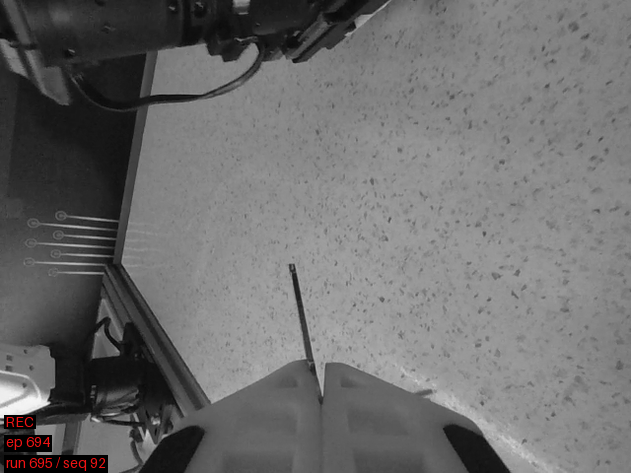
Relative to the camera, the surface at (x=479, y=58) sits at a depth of 8 inches.
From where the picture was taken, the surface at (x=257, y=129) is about 14 inches away.
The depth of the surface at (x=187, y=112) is 20 inches.
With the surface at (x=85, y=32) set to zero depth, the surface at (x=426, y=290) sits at 4 inches.
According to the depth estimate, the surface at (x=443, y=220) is 8 inches from the camera.
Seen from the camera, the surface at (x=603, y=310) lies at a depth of 6 inches.
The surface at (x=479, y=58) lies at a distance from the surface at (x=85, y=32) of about 7 inches.
